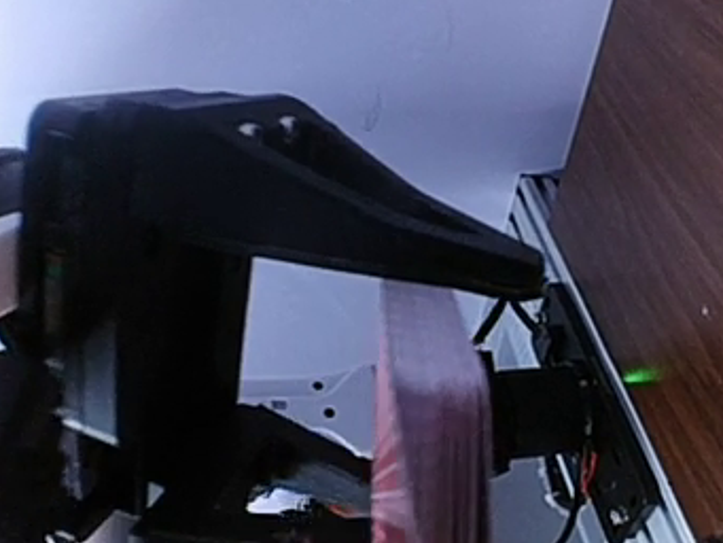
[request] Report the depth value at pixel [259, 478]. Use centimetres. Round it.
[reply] About 18 cm.
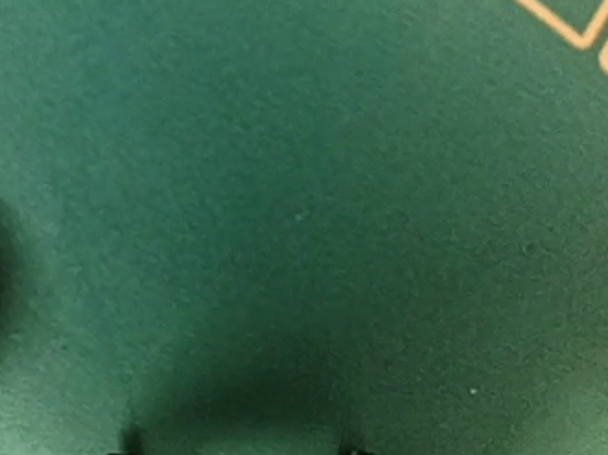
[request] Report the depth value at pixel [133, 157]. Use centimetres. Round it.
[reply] About 8 cm.
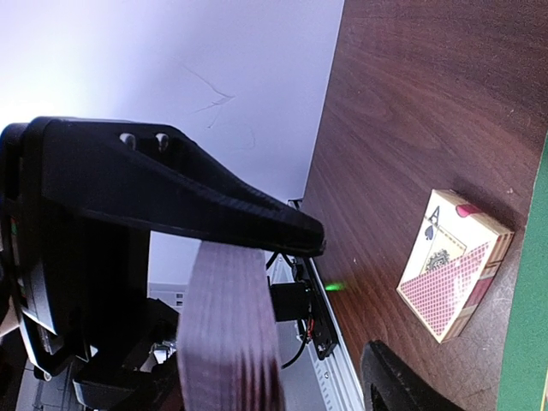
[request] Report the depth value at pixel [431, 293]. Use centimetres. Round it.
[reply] About 18 cm.
